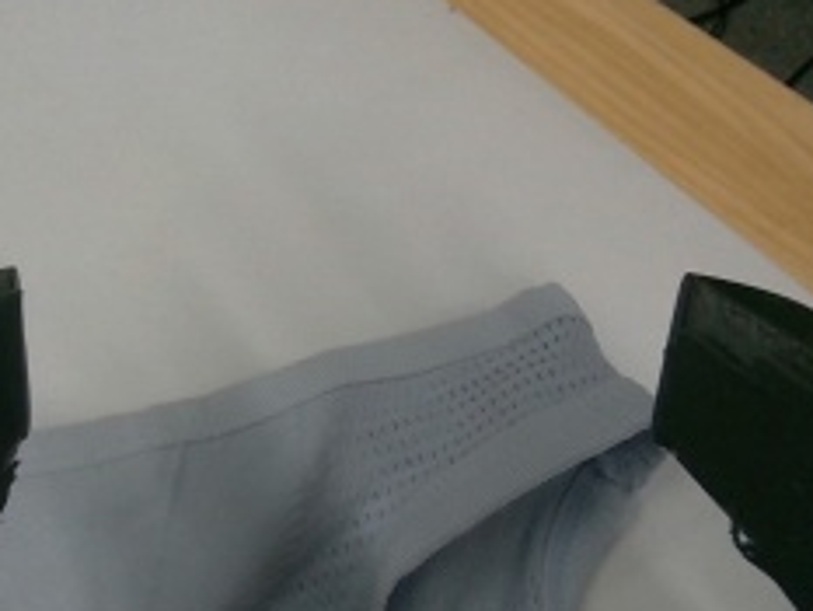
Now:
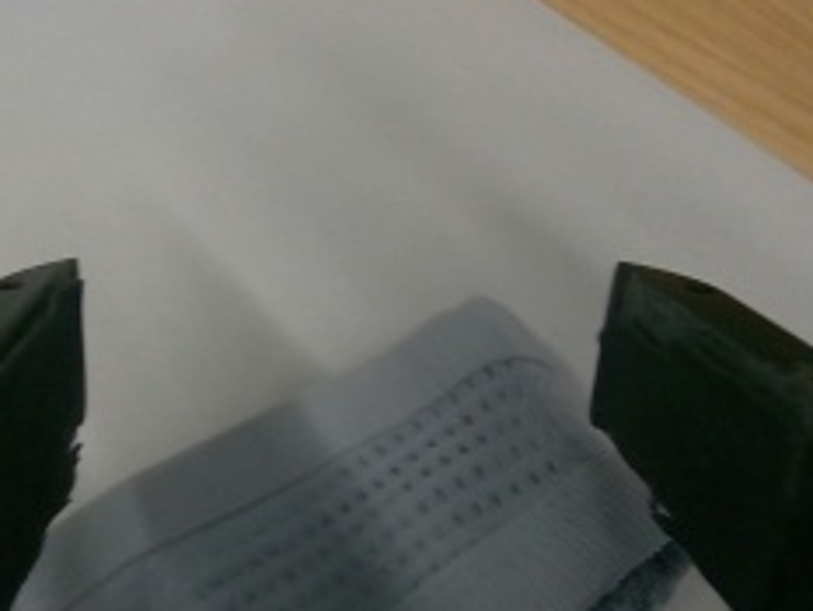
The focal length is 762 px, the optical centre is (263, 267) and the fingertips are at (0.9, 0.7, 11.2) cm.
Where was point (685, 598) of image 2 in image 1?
[660, 486]
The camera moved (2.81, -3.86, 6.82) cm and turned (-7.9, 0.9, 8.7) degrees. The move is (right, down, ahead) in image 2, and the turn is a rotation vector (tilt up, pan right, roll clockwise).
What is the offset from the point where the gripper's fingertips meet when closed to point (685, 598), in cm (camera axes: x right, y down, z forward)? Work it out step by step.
In image 1: (660, 486)
Lens distortion: small
With the camera's turn undone = (660, 486) rotated by (7.9, -0.9, -8.7) degrees = (655, 316)
Disparity in y = 316 − 598 = -282 px
Pixels from centre = 316 − 267 = 49 px
Depth = (focal length × move down − pixels from centre × move ahead) / disparity = (762 × (-3.86) − 49 × 6.82) / (-282) = (-2941.32 − 334.18) / (-282) = -3275.5 / (-282) = 11.6 cm
Right of the camera = (x − centre x) × depth / focal length = (685 − 263) × 11.6 / 762 = 6.4 cm
Down from the camera = (y − centre y) × depth / focal length = (598 − 267) × 11.6 / 762 = 5.0 cm
Offset = (right, down, depth) − fingertips = (6.4, 5.0, 11.6) − (0.9, 0.7, 11.2) = (5.5, 4.3, 0.4) cm
Would closing now pinch that exact spot? no
